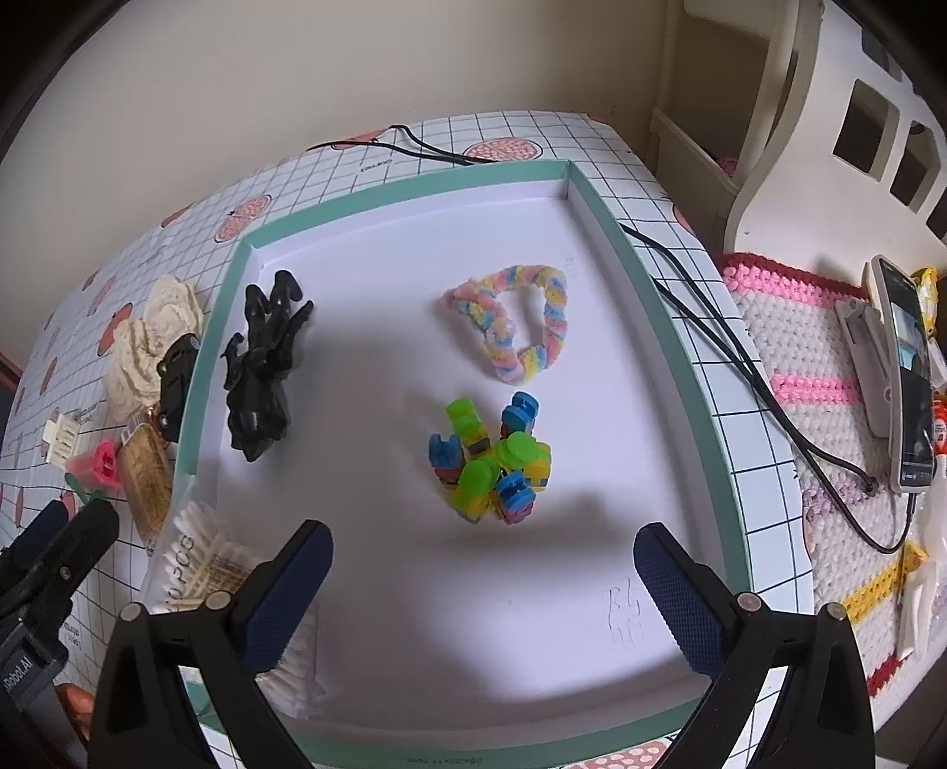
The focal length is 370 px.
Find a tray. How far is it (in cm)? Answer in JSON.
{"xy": [488, 645], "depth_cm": 12.0}
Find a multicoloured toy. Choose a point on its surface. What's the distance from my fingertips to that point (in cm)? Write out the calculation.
Where the fingertips would meet: pixel (483, 517), depth ≈ 12.9 cm
Multicoloured toy: pixel (504, 476), depth ≈ 10.6 cm
Ahead = object depth − fingertip depth = 10.6 − 12.9 = -2.3 cm
Right of the fingertips ≈ 0.6 cm
Down from the fingertips ≈ -1.9 cm
Total distance = √(ahead² + right² + down²) = √((-2.3)² + 0.6² + (-1.9)²) = 3.0 cm
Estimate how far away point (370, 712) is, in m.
0.109
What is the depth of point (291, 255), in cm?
21.6
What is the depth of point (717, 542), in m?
0.112
